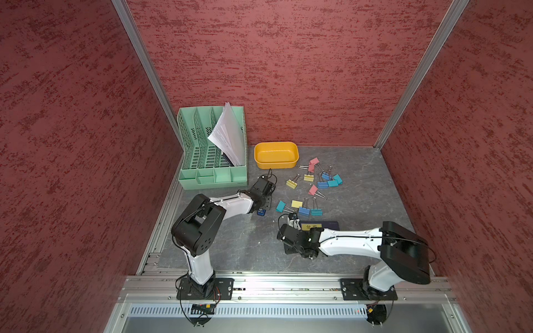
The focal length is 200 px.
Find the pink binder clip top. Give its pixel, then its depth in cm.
(315, 161), 113.8 cm
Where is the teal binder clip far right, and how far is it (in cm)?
(337, 178), 105.9 cm
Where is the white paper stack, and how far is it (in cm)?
(227, 132), 95.2 cm
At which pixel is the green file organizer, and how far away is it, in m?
(205, 165), 1.132 m
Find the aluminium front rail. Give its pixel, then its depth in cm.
(318, 289), 76.7 cm
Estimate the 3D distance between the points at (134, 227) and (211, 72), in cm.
73.9
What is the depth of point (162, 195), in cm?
103.7
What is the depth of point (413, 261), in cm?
44.1
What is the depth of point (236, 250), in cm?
84.9
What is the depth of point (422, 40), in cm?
81.7
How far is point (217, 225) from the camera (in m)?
0.505
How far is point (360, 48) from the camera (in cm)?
83.4
